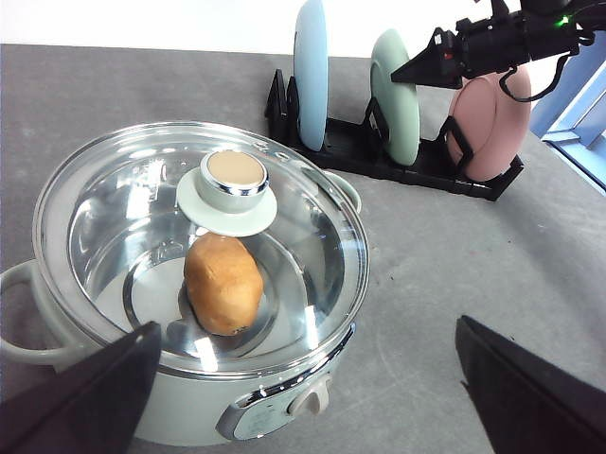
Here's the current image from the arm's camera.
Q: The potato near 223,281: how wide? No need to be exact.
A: roughly 0.06m
